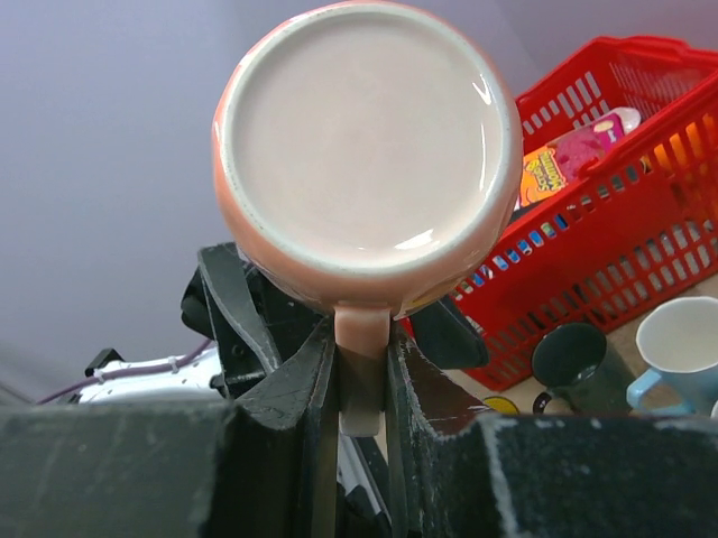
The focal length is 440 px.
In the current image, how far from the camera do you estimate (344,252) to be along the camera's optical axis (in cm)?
9.8

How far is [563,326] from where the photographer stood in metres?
0.521

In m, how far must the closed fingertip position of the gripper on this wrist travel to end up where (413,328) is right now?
0.115

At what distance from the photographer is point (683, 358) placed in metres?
0.415

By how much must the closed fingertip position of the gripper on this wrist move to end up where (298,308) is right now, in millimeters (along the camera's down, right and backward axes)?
(2, -41, -120)

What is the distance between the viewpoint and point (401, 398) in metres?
0.084

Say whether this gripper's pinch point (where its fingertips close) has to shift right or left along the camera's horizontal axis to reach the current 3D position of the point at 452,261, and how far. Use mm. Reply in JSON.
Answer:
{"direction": "right", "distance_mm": 21}

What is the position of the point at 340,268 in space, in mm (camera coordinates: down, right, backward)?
(-2, -6, -97)

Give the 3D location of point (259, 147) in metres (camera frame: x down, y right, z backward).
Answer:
(-0.030, -0.025, -0.102)

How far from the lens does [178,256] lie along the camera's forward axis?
2.378 ft

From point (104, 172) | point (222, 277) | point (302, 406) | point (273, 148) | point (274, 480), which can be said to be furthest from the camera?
point (104, 172)

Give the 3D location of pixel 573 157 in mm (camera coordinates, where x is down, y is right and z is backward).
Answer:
(-151, 262, -559)

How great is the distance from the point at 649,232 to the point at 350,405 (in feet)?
1.603

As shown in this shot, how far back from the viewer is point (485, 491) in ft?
0.108

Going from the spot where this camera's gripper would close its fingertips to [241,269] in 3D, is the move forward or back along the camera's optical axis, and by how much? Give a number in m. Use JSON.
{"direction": "forward", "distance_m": 0.093}

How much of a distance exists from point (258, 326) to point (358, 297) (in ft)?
0.409

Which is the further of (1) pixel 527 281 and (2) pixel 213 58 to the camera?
(2) pixel 213 58

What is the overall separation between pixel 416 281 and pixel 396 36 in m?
0.059

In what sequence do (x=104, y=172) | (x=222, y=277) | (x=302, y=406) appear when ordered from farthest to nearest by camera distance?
(x=104, y=172) → (x=222, y=277) → (x=302, y=406)

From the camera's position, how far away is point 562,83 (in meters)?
0.663

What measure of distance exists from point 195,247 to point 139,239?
0.281ft

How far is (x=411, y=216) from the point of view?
10.0 centimetres

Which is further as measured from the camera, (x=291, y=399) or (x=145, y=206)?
(x=145, y=206)

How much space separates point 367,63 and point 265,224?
1.79 inches

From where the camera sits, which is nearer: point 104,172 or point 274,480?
point 274,480

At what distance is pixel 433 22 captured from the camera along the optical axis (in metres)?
0.105
